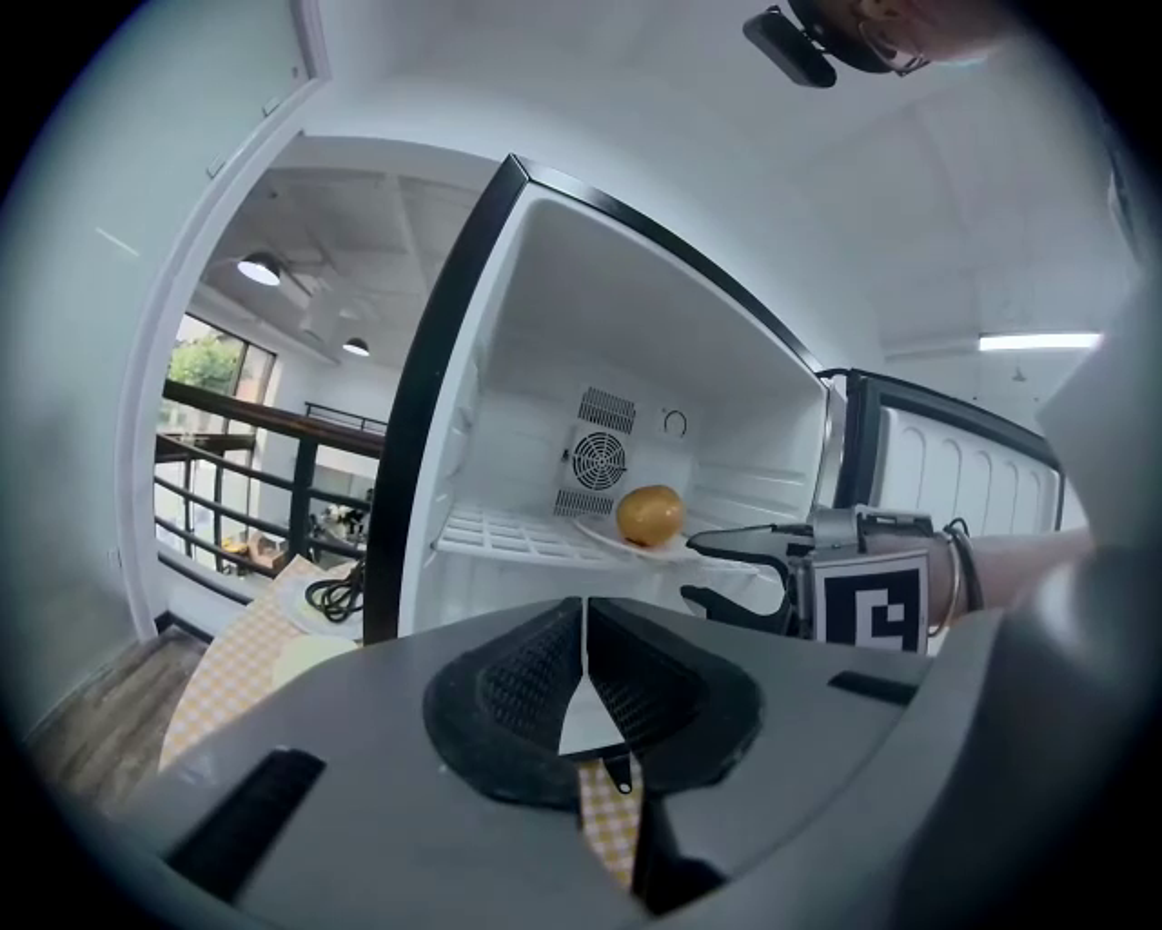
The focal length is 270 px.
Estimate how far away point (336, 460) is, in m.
3.39
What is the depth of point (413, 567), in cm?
12.8
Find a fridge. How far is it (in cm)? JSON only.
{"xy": [587, 360], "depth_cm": 36.3}
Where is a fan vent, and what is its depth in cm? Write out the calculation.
Pixel: (600, 456)
Edges: (599, 433), (599, 489)
Size in pixels = 489 - 433 = 56 px
Actual size ~ 8.1 cm
Distance = focal length * actual size / size in pixels = 270 * 8.1 / 56 = 39.1 cm
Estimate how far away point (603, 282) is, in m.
0.21
